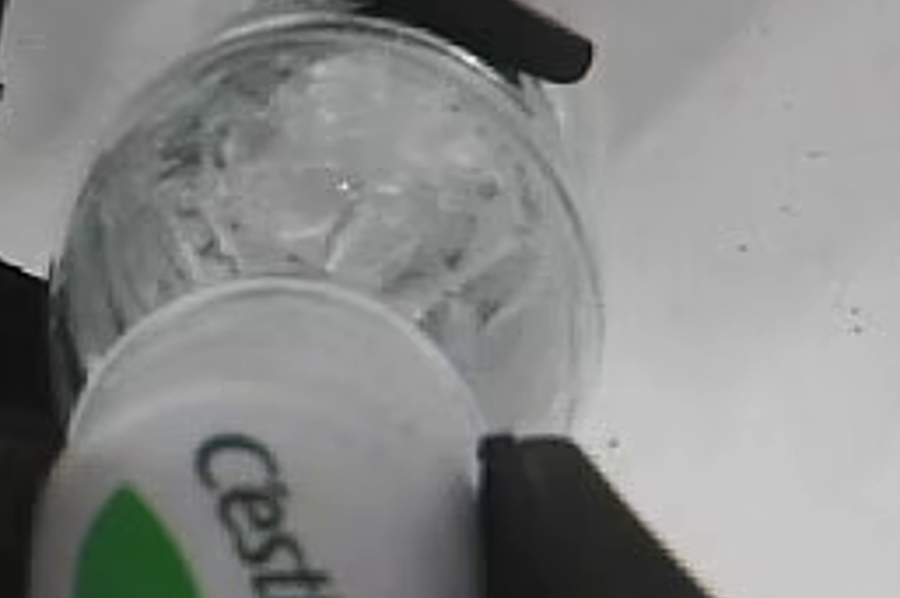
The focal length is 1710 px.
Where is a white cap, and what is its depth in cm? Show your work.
Pixel: (257, 522)
Edge pixels: (37, 543), (478, 550)
Size in pixels = sqrt((478 - 37)^2 + (550 - 543)^2) = 441 px
Real size ≈ 2.9 cm
Depth = focal length * real size / size in pixels = 1710 * 2.9 / 441 = 11.2 cm
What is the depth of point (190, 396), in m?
0.113
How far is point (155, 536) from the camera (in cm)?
11.4
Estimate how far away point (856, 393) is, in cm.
27.9
